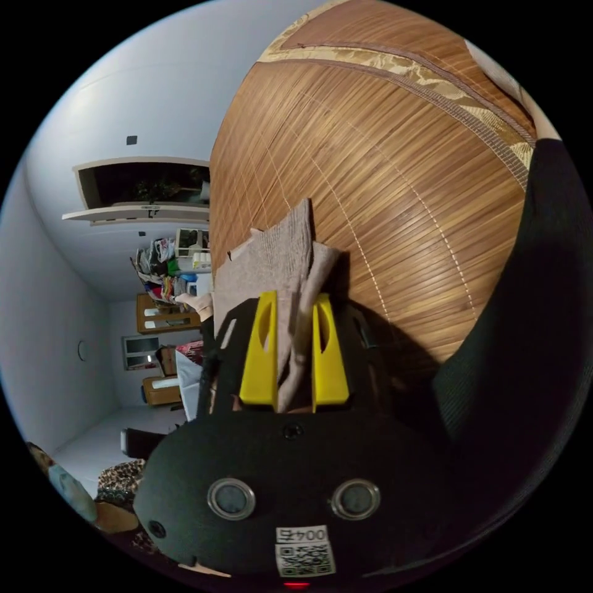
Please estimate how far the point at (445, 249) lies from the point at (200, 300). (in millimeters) About 1171 millimeters, straight-line.
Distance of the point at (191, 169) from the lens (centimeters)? Maybe 258.7 centimeters.
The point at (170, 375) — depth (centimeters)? 376.0 centimeters, roughly.
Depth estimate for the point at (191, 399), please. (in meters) It's roughly 1.159 meters from the lens.
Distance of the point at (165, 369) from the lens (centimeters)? It's 376.1 centimeters away.
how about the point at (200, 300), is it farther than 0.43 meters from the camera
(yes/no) Yes
